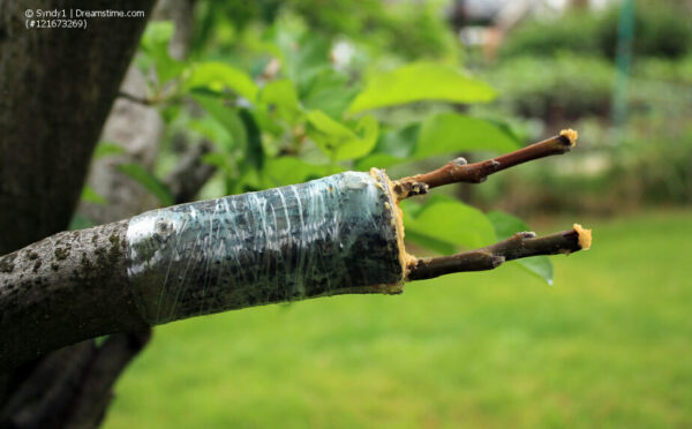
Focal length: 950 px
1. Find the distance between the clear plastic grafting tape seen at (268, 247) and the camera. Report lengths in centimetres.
It's about 40.5 centimetres away.
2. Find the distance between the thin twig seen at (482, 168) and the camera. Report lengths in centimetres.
It's about 39.8 centimetres away.
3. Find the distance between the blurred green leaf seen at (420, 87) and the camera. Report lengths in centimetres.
It's about 55.2 centimetres away.
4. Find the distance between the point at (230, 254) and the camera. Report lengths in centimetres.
It's about 40.4 centimetres away.
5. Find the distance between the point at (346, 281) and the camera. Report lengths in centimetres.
It's about 41.0 centimetres away.
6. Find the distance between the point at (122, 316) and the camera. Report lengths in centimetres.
It's about 41.9 centimetres away.
